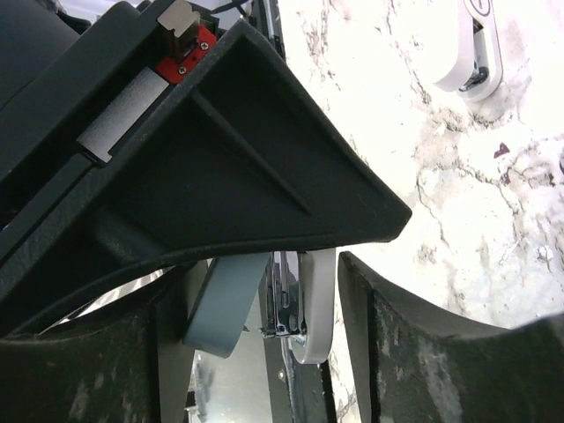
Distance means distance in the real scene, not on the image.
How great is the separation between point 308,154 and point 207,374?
0.693 meters

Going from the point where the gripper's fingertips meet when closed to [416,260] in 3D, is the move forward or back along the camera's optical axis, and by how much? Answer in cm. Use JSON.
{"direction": "forward", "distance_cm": 10.3}

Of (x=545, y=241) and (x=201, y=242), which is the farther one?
(x=545, y=241)

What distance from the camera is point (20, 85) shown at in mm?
80

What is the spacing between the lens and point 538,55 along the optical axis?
18.4cm

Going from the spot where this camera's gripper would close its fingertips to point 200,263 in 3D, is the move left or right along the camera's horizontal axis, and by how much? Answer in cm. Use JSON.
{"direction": "left", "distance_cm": 2.6}

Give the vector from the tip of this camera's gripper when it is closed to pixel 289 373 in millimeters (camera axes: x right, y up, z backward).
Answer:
(11, -167, -253)

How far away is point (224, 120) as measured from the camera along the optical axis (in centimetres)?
8.9

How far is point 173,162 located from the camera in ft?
0.303

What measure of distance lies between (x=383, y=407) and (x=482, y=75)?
0.666 feet

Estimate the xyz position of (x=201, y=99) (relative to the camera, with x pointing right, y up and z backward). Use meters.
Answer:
(-0.021, 0.028, -0.085)

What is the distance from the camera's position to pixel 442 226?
233 millimetres

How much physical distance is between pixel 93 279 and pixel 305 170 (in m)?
0.064

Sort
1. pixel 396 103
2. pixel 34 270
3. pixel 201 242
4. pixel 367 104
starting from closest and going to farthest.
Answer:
pixel 34 270
pixel 201 242
pixel 396 103
pixel 367 104

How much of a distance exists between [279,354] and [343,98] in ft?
0.998

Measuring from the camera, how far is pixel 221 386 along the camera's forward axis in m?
0.610

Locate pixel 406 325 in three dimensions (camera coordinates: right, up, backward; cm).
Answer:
(2.5, -2.3, -7.0)

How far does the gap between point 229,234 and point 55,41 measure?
67mm

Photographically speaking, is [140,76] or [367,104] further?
[367,104]

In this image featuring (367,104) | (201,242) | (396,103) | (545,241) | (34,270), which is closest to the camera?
(34,270)

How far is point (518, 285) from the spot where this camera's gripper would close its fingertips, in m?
0.144

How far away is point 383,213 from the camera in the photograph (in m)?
0.111

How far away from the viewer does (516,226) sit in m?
0.192

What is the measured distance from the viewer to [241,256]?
0.341ft

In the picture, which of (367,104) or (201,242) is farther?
(367,104)

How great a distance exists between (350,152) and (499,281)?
152 mm

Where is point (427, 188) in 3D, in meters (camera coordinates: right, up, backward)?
(0.102, 0.018, -0.245)
